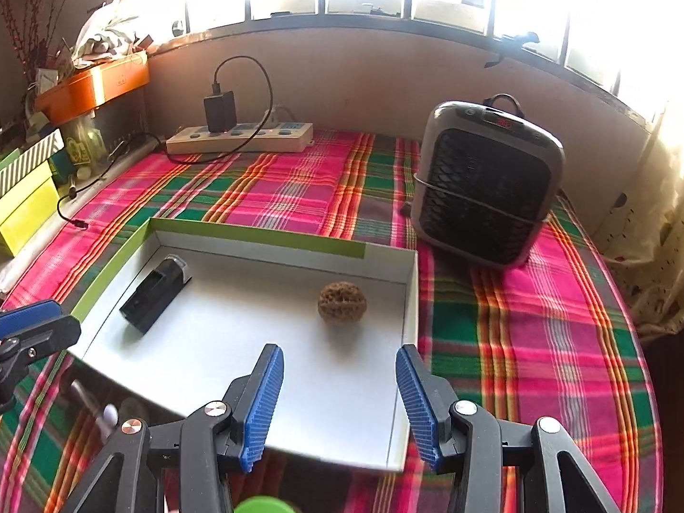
How far should the jaws open to grab the brown walnut? In centimetres, please. Answer in JSON.

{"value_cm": 3.1}

Please tell me the depth of the brown walnut as seen from the camera. In centimetres, please. Answer in JSON.

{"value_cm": 18.5}

What is the Euclidean distance between the brown walnut at column 343, row 304 and the grey heater at column 483, row 187? In centimetres, please. Answer in JSON.

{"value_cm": 13.7}

Camera-to-grey heater range? In centimetres, please. Answer in JSON.

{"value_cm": 19.6}

How far off is the white tray from whoever took this picture? In centimetres, please. Answer in JSON.

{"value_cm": 21.5}

